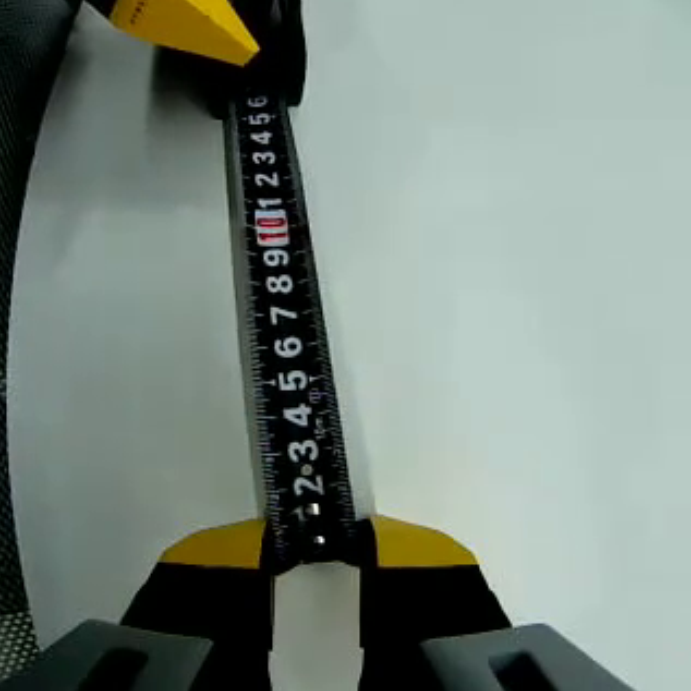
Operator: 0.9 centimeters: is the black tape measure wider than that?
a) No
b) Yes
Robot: b) Yes
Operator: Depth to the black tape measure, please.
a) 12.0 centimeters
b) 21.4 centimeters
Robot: a) 12.0 centimeters
